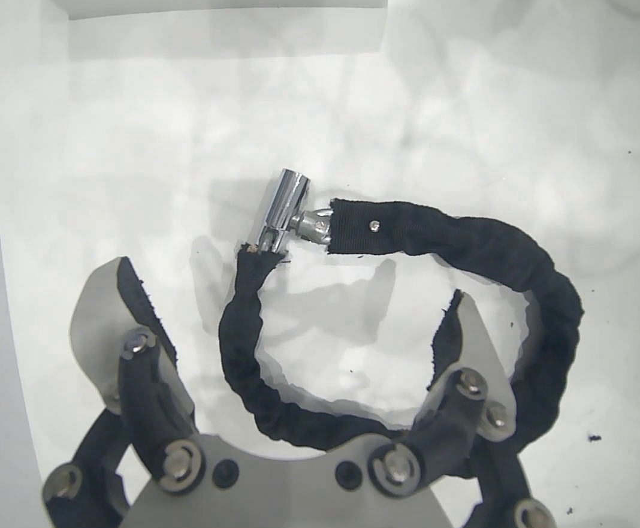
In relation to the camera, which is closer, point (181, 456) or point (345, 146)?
point (181, 456)

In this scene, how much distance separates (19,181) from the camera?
17.5cm

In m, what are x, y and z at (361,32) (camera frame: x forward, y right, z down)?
(0.171, 0.025, -0.137)

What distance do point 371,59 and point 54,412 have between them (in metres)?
0.352

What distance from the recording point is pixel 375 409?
20.5 cm

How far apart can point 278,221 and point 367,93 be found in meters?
0.094

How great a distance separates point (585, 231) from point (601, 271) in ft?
0.100

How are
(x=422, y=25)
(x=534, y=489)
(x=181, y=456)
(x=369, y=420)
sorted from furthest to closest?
(x=534, y=489) → (x=369, y=420) → (x=422, y=25) → (x=181, y=456)

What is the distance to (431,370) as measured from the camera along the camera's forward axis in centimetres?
20.2

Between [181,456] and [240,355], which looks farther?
[240,355]

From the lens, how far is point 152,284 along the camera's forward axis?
0.190 m

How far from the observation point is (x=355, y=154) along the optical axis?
0.181 metres

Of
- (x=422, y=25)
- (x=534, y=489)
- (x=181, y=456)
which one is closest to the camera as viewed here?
(x=181, y=456)

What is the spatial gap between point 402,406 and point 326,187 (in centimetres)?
16.1

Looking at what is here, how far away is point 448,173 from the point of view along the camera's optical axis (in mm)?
184

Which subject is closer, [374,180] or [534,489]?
[374,180]

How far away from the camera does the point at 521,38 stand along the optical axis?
17.3cm

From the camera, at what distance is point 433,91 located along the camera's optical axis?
0.177 m

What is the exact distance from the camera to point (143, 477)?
0.693 ft

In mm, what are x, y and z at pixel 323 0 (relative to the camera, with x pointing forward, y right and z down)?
(163, 3, -152)

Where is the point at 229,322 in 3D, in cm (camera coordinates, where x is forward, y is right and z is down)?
(16.9, -5.5, 3.6)

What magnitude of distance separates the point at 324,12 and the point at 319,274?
0.157 m

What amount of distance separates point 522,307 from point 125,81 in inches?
11.78
